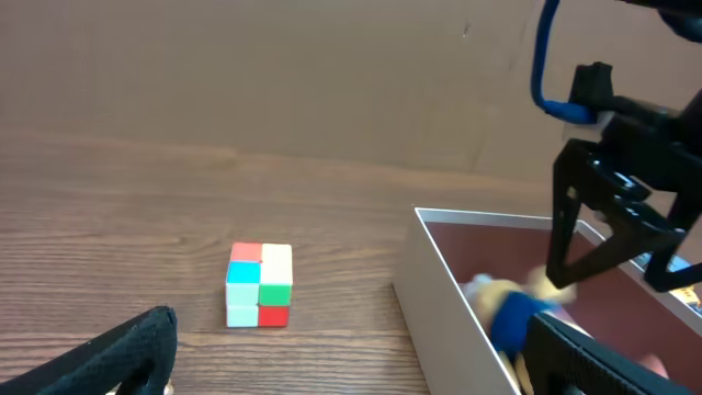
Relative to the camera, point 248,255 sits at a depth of twenty-nine centimetres.
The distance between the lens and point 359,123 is sixty centimetres.
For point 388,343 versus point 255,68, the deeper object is point 255,68.
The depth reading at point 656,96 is sixty-six centimetres.
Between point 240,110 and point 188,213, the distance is twenty-one centimetres.
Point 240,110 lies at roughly fifty-six centimetres from the camera.
